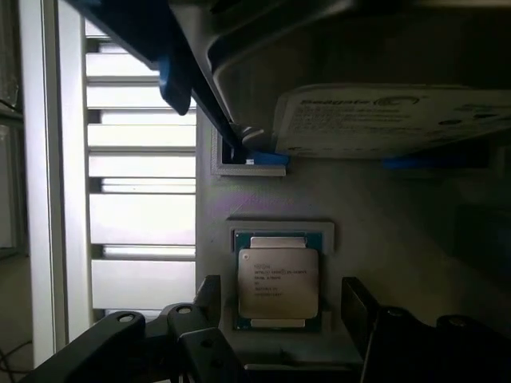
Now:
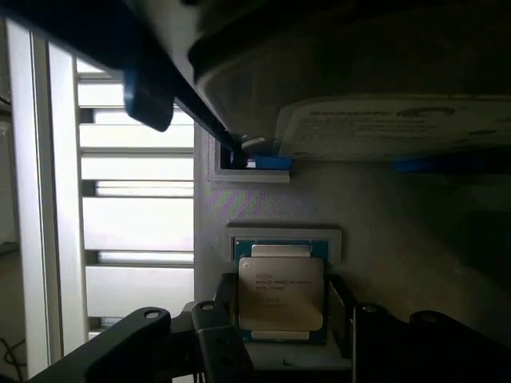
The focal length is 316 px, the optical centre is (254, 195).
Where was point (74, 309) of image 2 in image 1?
[80, 303]
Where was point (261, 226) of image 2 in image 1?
[259, 219]
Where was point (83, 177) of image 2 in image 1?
[90, 174]
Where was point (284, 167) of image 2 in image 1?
[281, 163]
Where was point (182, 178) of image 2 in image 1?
[184, 175]
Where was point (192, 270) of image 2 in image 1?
[193, 262]
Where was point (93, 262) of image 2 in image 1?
[98, 256]
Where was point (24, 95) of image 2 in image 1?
[35, 97]
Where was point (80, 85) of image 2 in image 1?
[88, 88]
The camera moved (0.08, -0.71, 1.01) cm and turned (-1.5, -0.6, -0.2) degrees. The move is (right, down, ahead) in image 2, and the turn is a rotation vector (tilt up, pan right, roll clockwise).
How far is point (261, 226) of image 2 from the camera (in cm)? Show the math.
Match in image 1: (259, 219)
Lens distortion: small
With the camera's turn undone = (259, 219) rotated by (1.5, 0.6, 0.2) degrees = (262, 211)
Disparity in y = 211 - 226 = -15 px
Pixels from centre = 211 - 195 = 16 px
Depth = (focal length * move down - pixels from centre * move ahead) / disparity = (316 * (-0.71) - 16 * 1.01) / (-15) = (-224.36 - 16.16) / (-15) = -240.52 / (-15) = 16.0 cm
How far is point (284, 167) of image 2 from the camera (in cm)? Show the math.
Match in image 1: (281, 163)
Lens distortion: small
With the camera's turn undone = (281, 163) rotated by (1.5, 0.6, 0.2) degrees = (285, 155)
Disparity in y = 155 - 167 = -12 px
Pixels from centre = 155 - 195 = -40 px
Depth = (focal length * move down - pixels from centre * move ahead) / disparity = (316 * (-0.71) - (-40) * 1.01) / (-12) = (-224.36 - (-40.4)) / (-12) = -183.96 / (-12) = 15.3 cm
